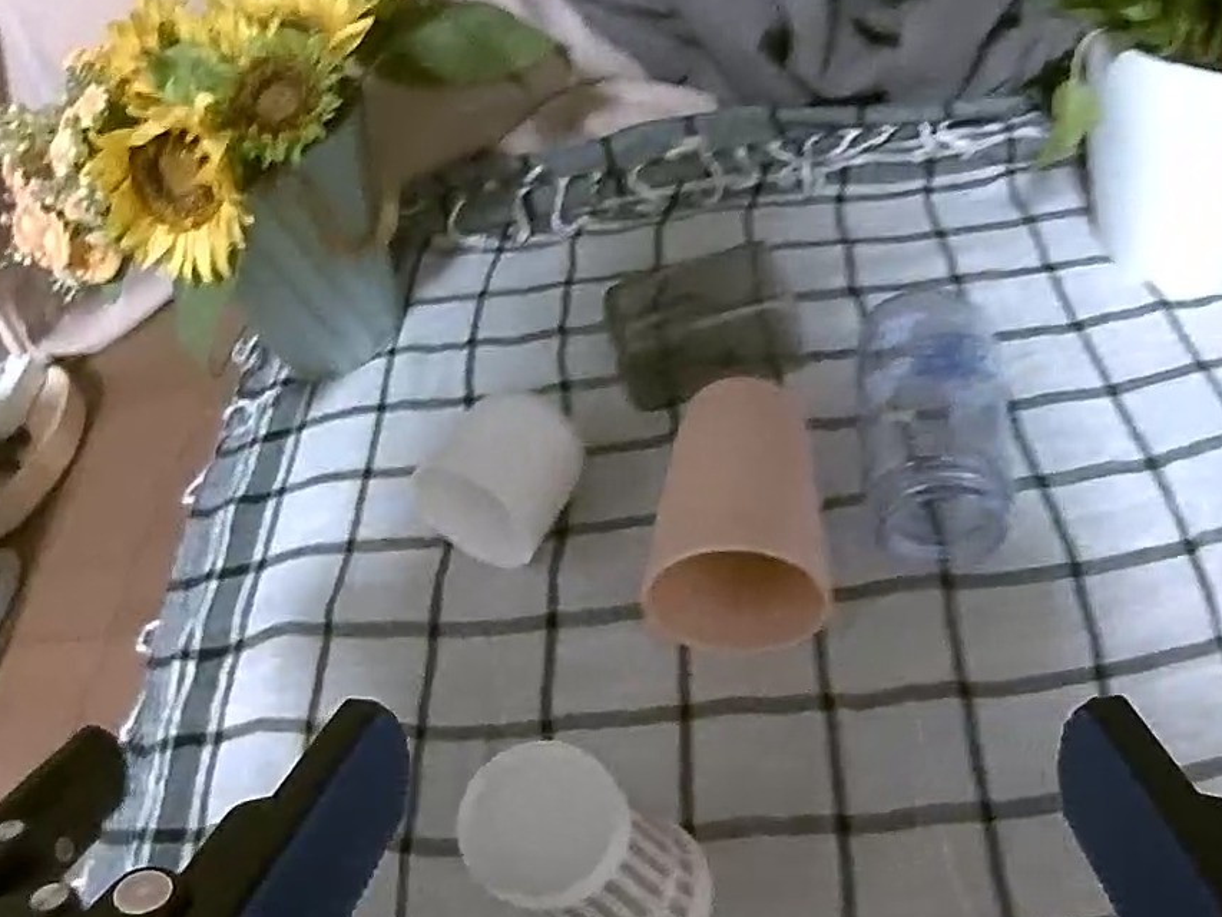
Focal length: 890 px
Getting the sunflower vase to the plaid cloth at 1009,695 means moving it which way on screen, right or left?
right
For moving the checked paper cup at 585,867 to the white cup at 502,479, state the direction in the image: up or down.
up
Answer farther or closer: relative to the camera, which way must the checked paper cup at 585,867 move to reach the plaid cloth at 1009,695?
farther
To get to the white cup at 502,479 in this view, which way must the plaid cloth at 1009,695 slide, left or right?
left
To drag the white cup at 502,479 across to the dark flat box at 704,338, does it go up or down in the image?
up
what's the camera-frame offset from the white potted plant at 1199,172 to the white cup at 502,479 (left/right, up/down, forward/back)? (in cm) Round it.
left by 35 / down by 16 / back by 4
Quick one: in the image, is the checked paper cup at 585,867 right of the sunflower vase or left of it?
right
